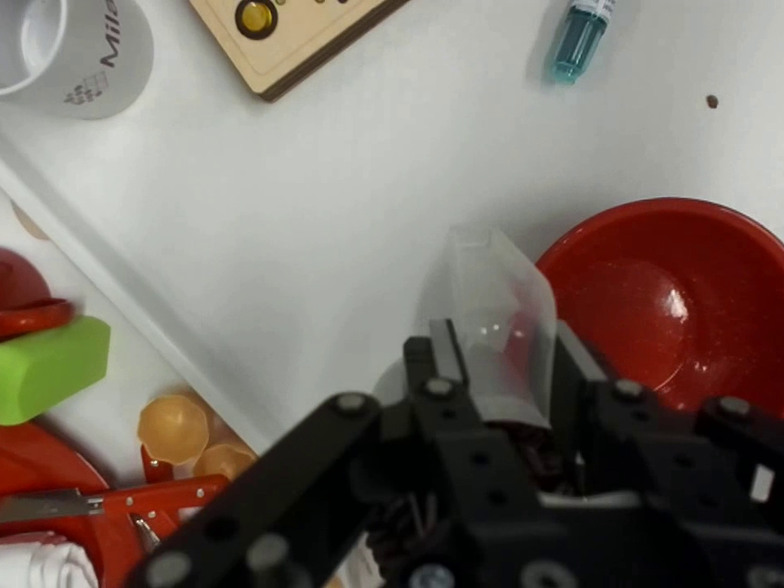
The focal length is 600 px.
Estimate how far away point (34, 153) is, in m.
0.368
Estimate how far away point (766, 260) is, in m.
0.310
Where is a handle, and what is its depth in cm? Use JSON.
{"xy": [44, 315], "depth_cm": 34.1}
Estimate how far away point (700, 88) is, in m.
0.347
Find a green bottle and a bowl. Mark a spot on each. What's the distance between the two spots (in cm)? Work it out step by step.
Green bottle: pixel (37, 368), depth ≈ 32.1 cm
Bowl: pixel (679, 284), depth ≈ 35.6 cm
Offset across the image ≈ 36.4 cm
Depth offset = 35.6 - 32.1 = 3.5 cm
Total distance = √(offset across the image² + depth offset²) = √(36.4² + 3.5²) = 36.6 cm
